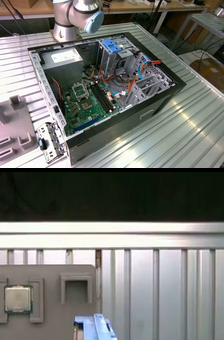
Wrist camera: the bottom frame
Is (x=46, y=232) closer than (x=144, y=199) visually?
Yes

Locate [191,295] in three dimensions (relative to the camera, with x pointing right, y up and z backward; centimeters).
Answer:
(11.1, -5.5, -47.9)

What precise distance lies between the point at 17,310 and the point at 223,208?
3.634ft

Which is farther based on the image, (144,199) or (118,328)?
(144,199)

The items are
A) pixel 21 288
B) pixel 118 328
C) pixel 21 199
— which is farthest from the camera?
pixel 21 199

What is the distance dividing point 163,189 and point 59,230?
0.935 metres

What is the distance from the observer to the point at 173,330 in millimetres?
476

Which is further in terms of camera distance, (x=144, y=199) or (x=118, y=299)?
(x=144, y=199)

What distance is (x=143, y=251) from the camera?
0.470m

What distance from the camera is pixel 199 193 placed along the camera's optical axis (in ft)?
4.393

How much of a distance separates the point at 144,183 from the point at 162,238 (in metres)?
0.877

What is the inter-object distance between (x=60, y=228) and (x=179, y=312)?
20.1 centimetres

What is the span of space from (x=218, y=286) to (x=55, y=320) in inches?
9.08

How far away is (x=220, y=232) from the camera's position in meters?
0.480

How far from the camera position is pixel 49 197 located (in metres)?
1.267

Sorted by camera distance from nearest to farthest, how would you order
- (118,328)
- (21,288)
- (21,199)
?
(21,288)
(118,328)
(21,199)

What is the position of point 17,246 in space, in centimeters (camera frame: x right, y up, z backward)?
(-12.8, 1.3, -44.7)

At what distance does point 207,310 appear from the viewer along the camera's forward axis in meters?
0.482

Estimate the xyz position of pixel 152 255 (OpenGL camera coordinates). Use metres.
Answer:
(0.056, 0.001, -0.473)

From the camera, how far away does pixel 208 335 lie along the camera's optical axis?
0.482m

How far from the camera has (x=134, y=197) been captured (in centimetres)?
130.7

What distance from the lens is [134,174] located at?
1.307 m

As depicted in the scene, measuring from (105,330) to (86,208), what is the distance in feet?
3.680
